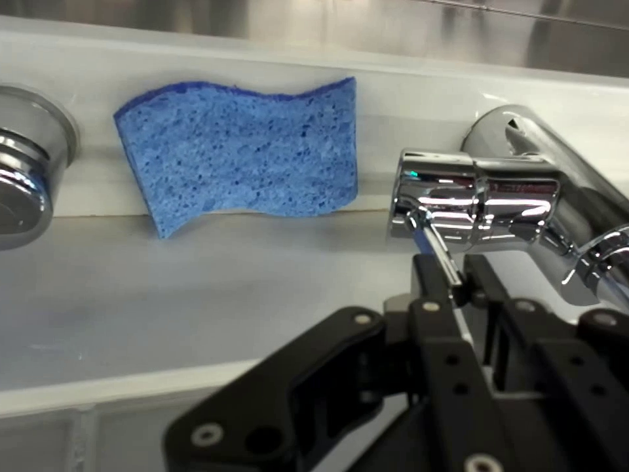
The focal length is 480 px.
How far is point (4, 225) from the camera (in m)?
0.180
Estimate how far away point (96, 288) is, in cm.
21.5
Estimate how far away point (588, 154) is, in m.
0.324
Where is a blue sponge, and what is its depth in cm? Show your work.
Pixel: (247, 150)
Edges: (130, 166), (356, 133)
Size in the image = √((356 - 130)² + (166 - 133)²) = 228 px
Real size ≈ 10.4 cm
Depth = focal length · real size / size in the image = 480 · 10.4 / 228 = 21.9 cm
